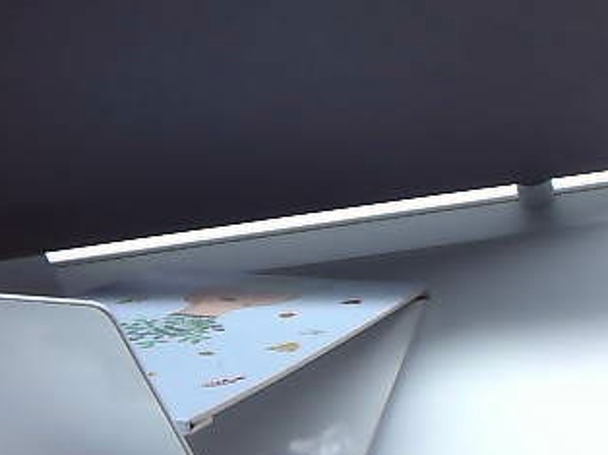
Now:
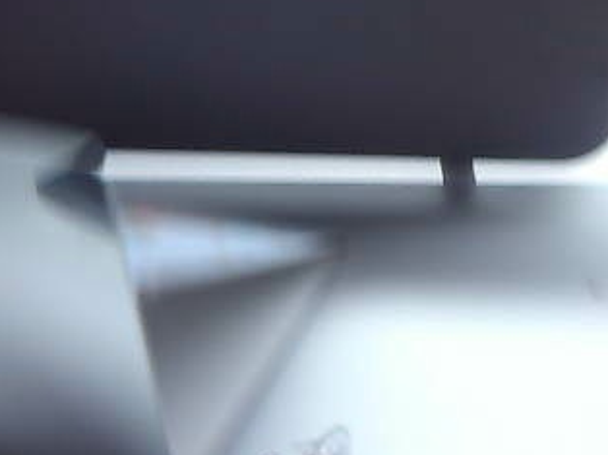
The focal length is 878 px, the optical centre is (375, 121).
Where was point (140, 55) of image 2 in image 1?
[174, 131]
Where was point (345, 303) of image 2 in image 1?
[436, 358]
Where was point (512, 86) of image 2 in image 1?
[575, 92]
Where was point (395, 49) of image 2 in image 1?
[439, 77]
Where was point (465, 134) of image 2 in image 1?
[534, 151]
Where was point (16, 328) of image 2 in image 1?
out of view
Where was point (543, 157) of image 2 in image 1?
out of view
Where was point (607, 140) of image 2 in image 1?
out of view
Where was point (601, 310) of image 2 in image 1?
out of view
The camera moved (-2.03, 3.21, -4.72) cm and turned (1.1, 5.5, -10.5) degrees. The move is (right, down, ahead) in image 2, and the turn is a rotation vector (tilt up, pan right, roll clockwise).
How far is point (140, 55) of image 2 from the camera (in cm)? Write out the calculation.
In image 1: (174, 131)
Lens distortion: small
With the camera's turn undone = (174, 131) rotated by (-1.1, -5.5, 10.5) degrees = (84, 103)
Shift in x = 84 - 140 = -56 px
Pixels from centre = 84 - 375 = -291 px
Depth = (focal length * move right - pixels from centre * move ahead) / shift = (878 * (-2.03) - (-291) * (-4.72)) / (-56) = (-1782.34 - 1373.52) / (-56) = -3155.86 / (-56) = 56.4 cm
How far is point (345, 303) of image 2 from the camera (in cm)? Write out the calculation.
In image 1: (436, 358)
Lens distortion: small
With the camera's turn undone = (436, 358) rotated by (-1.1, -5.5, 10.5) degrees = (306, 376)
Shift in y = 376 - 303 = 73 px
Pixels from centre = 376 - 121 = 255 px
Depth = (focal length * move down - pixels from centre * move ahead) / shift = (878 * 3.21 - 255 * (-4.72)) / 73 = (2818.38 - (-1203.6)) / 73 = 4021.98 / 73 = 55.1 cm
